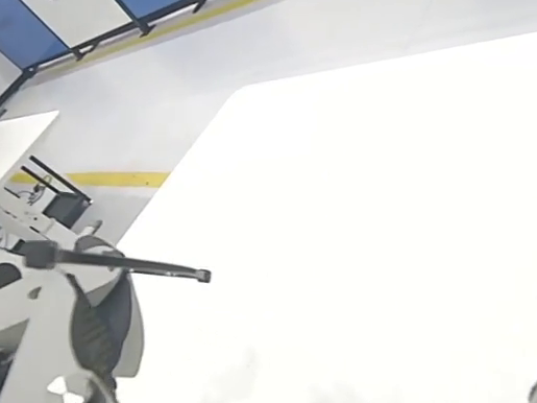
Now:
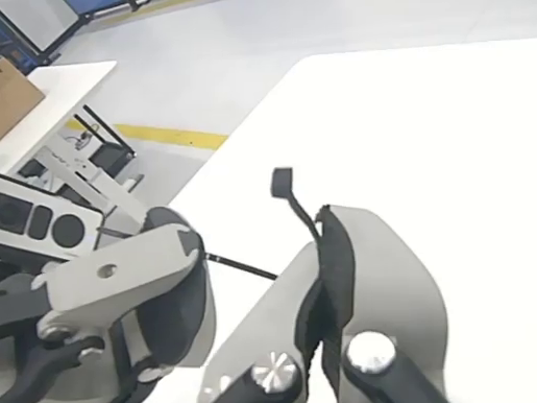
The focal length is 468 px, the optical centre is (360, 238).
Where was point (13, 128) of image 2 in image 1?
out of view
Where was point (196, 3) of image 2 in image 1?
[141, 47]
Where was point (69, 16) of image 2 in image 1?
[12, 71]
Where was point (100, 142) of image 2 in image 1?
[54, 193]
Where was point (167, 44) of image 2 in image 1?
[115, 89]
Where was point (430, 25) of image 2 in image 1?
[370, 46]
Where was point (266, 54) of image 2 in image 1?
[215, 90]
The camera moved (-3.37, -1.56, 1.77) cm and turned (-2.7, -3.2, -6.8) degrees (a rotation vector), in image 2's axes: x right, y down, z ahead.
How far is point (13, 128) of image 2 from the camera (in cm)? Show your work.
Match in image 1: out of view, so can't triangulate
Depth by eye ≈ 147.0 cm
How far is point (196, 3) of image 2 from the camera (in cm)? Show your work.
Match in image 1: (141, 47)
Lens distortion: small
With the camera's turn undone = (141, 47) rotated by (2.7, 3.2, 6.8) degrees = (193, 2)
Parallax in x = 193 − 196 = -3 px, too small to triangulate
Depth by eye ≈ 344.8 cm
